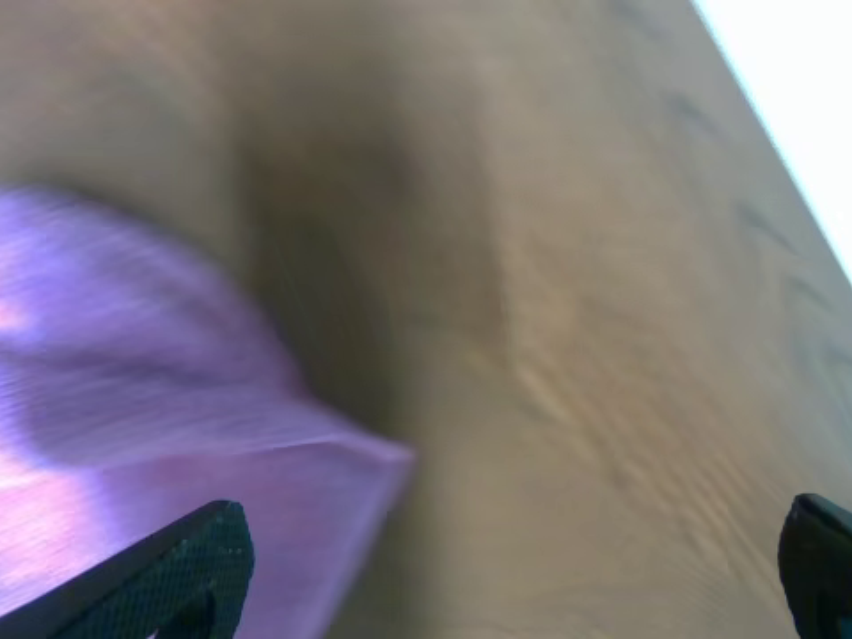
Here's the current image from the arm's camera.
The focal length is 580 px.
Compared with the jaws, the cloth at 128,414 is off to the left.
Measured along the approach axis, the fingertips are short of the cloth at 128,414 by 4.8cm.
